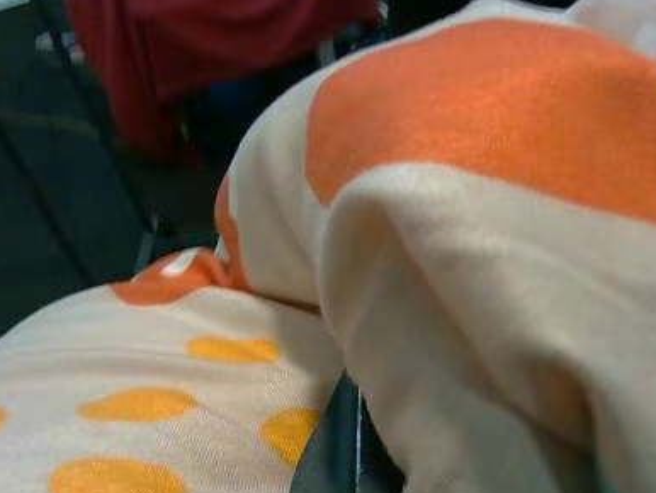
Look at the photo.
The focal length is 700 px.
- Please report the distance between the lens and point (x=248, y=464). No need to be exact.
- 9 centimetres
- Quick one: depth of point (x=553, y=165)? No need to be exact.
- 7 centimetres
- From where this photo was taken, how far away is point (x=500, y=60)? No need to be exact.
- 7 centimetres
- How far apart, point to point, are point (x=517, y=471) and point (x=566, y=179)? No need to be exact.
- 3 centimetres
